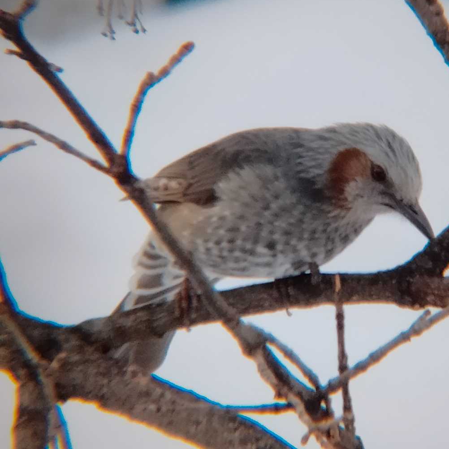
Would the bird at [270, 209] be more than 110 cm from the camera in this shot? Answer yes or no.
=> no
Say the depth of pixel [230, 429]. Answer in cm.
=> 45.9 cm
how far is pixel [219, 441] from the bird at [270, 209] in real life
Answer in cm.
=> 10.9 cm
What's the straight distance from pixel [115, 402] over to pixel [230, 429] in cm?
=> 5.7 cm
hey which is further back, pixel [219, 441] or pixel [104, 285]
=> pixel [104, 285]
